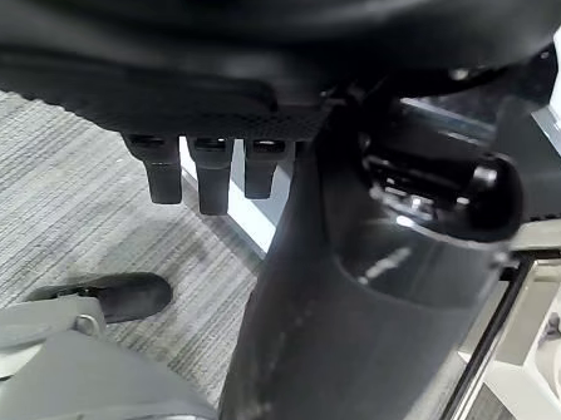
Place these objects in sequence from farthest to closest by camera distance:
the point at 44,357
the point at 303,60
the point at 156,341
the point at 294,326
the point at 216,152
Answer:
the point at 156,341 > the point at 44,357 > the point at 216,152 > the point at 294,326 > the point at 303,60

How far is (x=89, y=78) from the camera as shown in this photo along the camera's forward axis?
0.06 meters

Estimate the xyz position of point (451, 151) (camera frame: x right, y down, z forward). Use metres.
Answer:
(0.031, -0.011, 0.071)

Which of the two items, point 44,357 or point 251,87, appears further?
point 44,357

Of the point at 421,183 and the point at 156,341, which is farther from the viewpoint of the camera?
the point at 156,341

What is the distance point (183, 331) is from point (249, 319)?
0.58 metres

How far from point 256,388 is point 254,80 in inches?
2.93

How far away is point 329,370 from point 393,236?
3.4 centimetres

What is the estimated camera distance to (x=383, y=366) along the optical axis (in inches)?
3.10

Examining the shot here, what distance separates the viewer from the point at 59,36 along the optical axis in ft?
0.17

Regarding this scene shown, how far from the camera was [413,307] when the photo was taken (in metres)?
0.07

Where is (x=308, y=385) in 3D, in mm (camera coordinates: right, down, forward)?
(6, 39, 86)

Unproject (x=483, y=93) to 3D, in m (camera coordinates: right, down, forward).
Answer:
(0.035, -0.020, 0.069)

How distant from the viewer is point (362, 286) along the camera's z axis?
0.07 m

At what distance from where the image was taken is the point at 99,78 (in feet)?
0.19

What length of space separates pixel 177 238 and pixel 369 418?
1.946 feet

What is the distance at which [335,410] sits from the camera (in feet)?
0.28

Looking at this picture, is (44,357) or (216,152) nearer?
(216,152)

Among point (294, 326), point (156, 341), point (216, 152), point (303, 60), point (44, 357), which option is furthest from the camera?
point (156, 341)

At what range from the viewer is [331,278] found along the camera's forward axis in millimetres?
76

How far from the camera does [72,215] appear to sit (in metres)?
0.58

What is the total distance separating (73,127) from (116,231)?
0.18 meters

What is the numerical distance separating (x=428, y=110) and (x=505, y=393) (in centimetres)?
100.2
